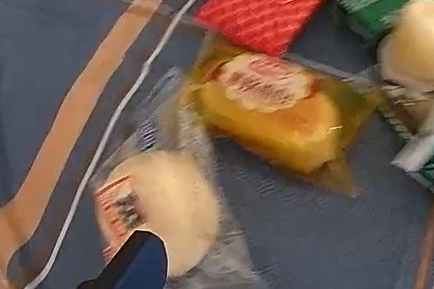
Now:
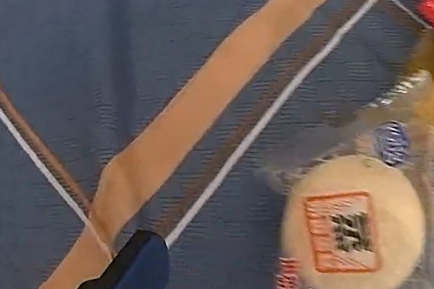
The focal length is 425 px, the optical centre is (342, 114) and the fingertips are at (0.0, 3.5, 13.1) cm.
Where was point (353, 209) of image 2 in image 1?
[125, 191]
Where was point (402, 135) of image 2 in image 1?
[154, 124]
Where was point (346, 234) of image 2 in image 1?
[128, 214]
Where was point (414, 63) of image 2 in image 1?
[197, 66]
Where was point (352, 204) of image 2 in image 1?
[123, 188]
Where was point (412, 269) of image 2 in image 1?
[208, 235]
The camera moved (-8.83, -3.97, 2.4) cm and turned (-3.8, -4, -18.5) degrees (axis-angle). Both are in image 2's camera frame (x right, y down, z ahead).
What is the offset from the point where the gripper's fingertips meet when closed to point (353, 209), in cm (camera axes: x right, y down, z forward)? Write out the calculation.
In image 1: (125, 191)
Lens distortion: too large to triangulate
Depth ~ 14.5 cm
Right of the camera = (x - centre x) * depth / focal length = (353 - 342) * 14.5 / 425 = 0.4 cm
Down from the camera = (y - centre y) * depth / focal length = (209 - 114) * 14.5 / 425 = 3.2 cm
From the fingertips = (right, down, depth) - fingertips = (0.4, 3.2, 14.5) - (0.0, 3.5, 13.1) = (0.4, -0.3, 1.4) cm
Between the fingers? maybe
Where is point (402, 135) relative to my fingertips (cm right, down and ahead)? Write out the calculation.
In image 1: (154, 124)
Lens distortion: noticeable, but triangulation still works here
Without the rotation = (154, 124) rotated by (3.8, 4, 18.5) degrees = (198, 42)
Disparity in x = 198 - 402 = -204 px
Pixels from centre = 198 - 342 = -144 px
Depth = (focal length * move right - pixels from centre * move ahead) / disparity = (425 * (-8.83) - (-144) * 2.4) / (-204) = (-3752.75 - (-345.6)) / (-204) = -3407.15 / (-204) = 16.7 cm
Right of the camera = (x - centre x) * depth / focal length = (402 - 342) * 16.7 / 425 = 2.4 cm
Down from the camera = (y - centre y) * depth / focal length = (135 - 114) * 16.7 / 425 = 0.8 cm
From the fingertips = (right, down, depth) - fingertips = (2.4, 0.8, 16.7) - (0.0, 3.5, 13.1) = (2.4, -2.7, 3.6) cm
Between the fingers? no
